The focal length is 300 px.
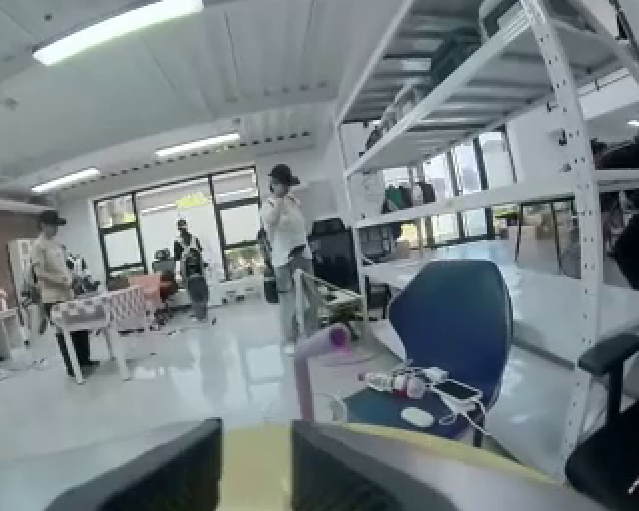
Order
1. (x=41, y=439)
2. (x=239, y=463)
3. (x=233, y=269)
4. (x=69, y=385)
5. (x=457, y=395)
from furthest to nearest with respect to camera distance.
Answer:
(x=233, y=269), (x=69, y=385), (x=41, y=439), (x=457, y=395), (x=239, y=463)

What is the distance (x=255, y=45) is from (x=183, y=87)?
38.90 inches

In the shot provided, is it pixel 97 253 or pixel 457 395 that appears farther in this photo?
pixel 97 253

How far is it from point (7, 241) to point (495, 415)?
6574 millimetres

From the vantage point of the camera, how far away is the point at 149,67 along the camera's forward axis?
2416 millimetres

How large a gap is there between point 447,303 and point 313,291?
1429 mm

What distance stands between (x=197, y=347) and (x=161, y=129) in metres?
2.862

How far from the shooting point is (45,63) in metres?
1.361

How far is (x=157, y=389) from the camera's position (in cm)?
207.6

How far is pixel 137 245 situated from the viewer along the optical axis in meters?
4.007

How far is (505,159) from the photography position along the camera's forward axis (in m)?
6.833

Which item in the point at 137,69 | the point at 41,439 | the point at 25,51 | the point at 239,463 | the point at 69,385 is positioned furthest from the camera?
the point at 137,69

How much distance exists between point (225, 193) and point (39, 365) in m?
3.529

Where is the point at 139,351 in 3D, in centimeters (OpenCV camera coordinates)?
(-204.6, 111.7, 297.0)

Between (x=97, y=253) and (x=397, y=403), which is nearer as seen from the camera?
(x=397, y=403)

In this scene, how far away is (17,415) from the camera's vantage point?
4.860ft

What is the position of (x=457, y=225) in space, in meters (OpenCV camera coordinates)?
(3.152, -0.691, 6.866)

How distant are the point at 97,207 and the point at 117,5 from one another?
326.4 cm

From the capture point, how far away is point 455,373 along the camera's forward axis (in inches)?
38.27

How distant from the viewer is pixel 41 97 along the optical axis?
2060 millimetres

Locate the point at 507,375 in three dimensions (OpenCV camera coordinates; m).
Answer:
(1.139, 0.681, 1.647)

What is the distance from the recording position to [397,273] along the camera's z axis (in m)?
2.125
